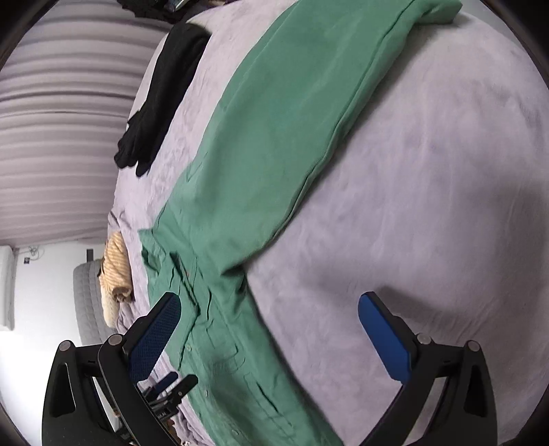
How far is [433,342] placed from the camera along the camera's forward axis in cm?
5.5

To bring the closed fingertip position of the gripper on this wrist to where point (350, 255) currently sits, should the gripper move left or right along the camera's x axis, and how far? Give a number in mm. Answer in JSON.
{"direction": "right", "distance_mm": 52}

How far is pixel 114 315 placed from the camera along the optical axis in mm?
1050

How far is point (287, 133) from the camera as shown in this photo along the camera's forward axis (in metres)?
0.151

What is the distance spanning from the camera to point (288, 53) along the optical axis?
0.124 meters

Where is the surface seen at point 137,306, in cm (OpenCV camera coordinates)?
(-67.0, 37.3, 88.5)

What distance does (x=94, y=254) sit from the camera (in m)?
1.745

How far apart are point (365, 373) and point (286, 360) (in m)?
0.089

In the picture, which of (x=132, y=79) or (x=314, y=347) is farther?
(x=132, y=79)

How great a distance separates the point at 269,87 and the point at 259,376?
30.3 centimetres

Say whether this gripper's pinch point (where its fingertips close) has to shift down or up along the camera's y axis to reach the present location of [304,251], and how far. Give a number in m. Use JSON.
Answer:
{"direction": "up", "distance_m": 0.023}

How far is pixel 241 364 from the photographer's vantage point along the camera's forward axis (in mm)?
240

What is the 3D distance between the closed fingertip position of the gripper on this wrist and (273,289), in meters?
0.064

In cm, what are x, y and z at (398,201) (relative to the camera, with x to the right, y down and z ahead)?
(7.6, -1.9, 10.5)

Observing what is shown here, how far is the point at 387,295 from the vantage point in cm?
11.1

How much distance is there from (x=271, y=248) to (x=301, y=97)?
129 mm

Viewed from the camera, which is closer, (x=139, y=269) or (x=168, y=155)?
(x=168, y=155)

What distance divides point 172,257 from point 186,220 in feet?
0.336

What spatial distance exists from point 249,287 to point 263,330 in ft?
0.166

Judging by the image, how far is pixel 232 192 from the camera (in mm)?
225

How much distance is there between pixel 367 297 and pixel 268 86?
0.176 m

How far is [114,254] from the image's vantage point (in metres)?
0.882

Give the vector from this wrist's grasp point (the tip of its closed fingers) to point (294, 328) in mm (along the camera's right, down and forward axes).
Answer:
(22, 48, 45)

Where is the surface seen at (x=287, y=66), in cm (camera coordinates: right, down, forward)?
(1.5, -13.6, 13.1)

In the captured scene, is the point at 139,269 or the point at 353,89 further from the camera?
the point at 139,269

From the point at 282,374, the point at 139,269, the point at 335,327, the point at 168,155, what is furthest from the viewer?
the point at 139,269

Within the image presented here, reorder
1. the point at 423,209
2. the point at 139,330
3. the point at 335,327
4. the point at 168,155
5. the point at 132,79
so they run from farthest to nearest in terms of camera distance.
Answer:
1. the point at 132,79
2. the point at 168,155
3. the point at 335,327
4. the point at 423,209
5. the point at 139,330
